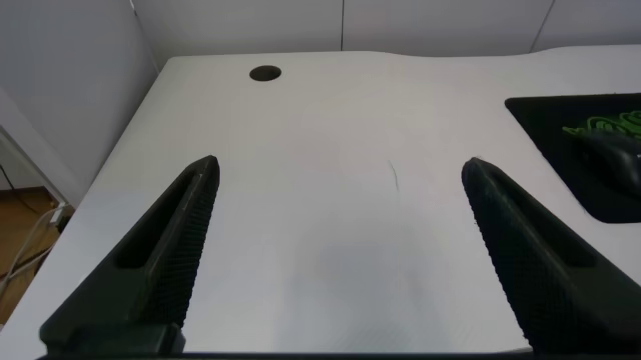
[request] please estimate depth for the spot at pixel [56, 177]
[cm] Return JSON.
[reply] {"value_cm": 37.5}
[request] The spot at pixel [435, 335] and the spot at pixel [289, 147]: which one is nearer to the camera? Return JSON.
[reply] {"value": "spot at pixel [435, 335]"}
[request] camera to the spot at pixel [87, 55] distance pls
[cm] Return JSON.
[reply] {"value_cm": 43.6}
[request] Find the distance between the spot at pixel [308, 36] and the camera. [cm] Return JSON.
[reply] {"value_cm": 66.2}
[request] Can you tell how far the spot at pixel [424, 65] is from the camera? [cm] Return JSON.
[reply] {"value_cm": 60.9}
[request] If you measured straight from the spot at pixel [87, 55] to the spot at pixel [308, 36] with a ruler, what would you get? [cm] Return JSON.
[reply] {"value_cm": 39.4}
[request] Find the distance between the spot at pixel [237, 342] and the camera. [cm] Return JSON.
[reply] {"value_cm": 27.6}
